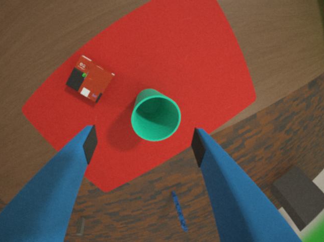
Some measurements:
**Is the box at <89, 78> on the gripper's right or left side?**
Left.

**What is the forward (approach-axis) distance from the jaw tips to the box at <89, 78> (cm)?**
Roughly 21.6 centimetres.

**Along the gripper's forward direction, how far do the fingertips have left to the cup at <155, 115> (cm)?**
Roughly 22.3 centimetres.

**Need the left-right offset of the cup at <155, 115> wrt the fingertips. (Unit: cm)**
Right: 1.7 centimetres.

